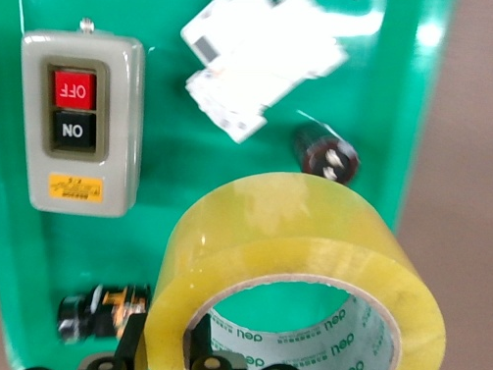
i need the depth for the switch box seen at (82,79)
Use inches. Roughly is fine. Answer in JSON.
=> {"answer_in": 8}
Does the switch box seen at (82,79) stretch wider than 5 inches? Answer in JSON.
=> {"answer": false}
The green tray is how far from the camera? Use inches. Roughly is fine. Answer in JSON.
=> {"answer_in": 8}
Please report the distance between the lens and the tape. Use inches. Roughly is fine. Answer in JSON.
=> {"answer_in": 5}
